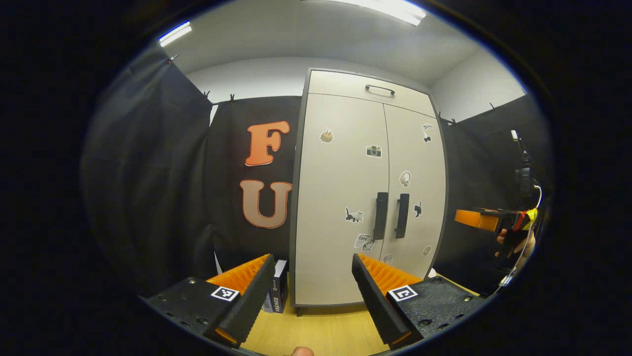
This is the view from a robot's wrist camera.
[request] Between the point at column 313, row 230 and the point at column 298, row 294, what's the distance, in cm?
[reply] Estimated: 29.2 cm.
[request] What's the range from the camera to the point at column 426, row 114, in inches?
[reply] Estimated at 18.3 in.
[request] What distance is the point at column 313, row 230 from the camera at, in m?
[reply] About 0.414 m.
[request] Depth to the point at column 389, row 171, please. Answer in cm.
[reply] Depth: 43.4 cm.
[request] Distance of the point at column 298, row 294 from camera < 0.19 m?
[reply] No
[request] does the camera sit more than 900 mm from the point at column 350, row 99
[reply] No
